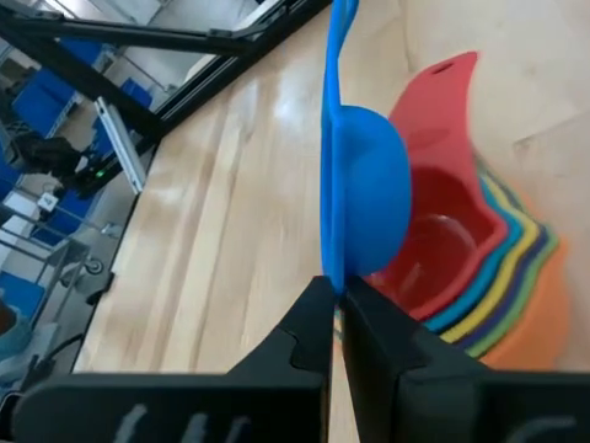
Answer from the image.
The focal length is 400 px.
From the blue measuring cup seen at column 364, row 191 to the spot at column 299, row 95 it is 305 mm.
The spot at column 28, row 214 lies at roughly 3006 mm from the camera.
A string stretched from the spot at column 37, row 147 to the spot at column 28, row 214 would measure 2793 mm.
